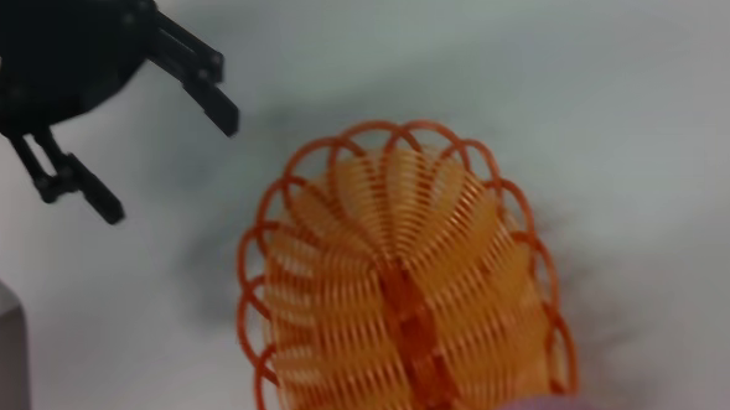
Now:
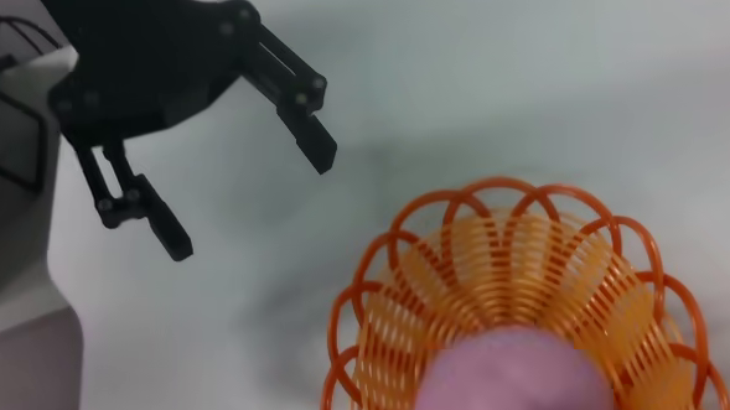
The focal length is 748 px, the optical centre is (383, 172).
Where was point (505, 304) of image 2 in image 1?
[387, 228]
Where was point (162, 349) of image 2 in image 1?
[98, 312]
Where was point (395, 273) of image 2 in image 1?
[291, 212]
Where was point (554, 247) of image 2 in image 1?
[420, 173]
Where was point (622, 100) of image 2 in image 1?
[477, 50]
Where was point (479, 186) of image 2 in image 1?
[354, 130]
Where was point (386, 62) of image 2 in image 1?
[274, 40]
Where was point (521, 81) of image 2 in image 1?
[392, 43]
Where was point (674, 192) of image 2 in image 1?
[521, 120]
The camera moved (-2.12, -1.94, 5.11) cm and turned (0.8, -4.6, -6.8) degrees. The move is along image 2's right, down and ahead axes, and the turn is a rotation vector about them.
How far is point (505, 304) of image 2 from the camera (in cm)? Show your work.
In image 1: (387, 228)
Lens distortion: small
Corrected for the turn = (387, 228) rotated by (-0.8, 4.6, 6.8) degrees = (440, 242)
Shift in x = 440 − 505 = -65 px
Pixels from centre = 440 − 383 = 57 px
Depth = (focal length × move right − pixels from centre × move ahead) / shift = (748 × (-2.12) − 57 × 5.11) / (-65) = (-1585.76 − 291.27) / (-65) = -1877.03 / (-65) = 28.9 cm
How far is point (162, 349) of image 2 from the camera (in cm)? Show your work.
In image 1: (98, 312)
Lens distortion: small
Corrected for the turn = (98, 312) rotated by (-0.8, 4.6, 6.8) degrees = (150, 288)
Shift in y = 288 − 349 = -61 px
Pixels from centre = 288 − 172 = 116 px
Depth = (focal length × move down − pixels from centre × move ahead) / shift = (748 × (-1.94) − 116 × 5.11) / (-61) = (-1451.12 − 592.76) / (-61) = -2043.88 / (-61) = 33.5 cm
